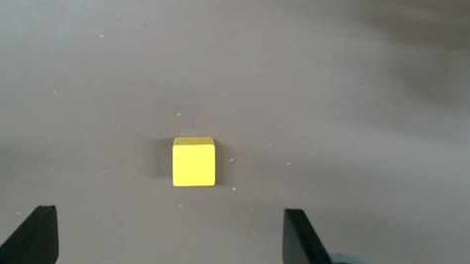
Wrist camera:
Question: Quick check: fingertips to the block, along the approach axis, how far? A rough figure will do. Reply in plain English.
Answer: Close to 11 inches.

